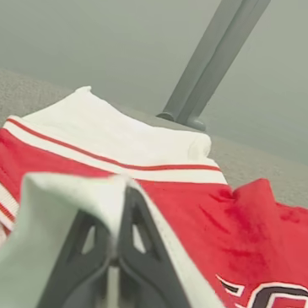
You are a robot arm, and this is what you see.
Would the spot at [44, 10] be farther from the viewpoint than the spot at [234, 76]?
Nope.
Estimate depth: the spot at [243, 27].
62.7 centimetres.
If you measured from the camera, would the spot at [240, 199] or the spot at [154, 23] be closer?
The spot at [240, 199].
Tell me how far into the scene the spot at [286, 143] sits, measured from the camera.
76.1 centimetres.
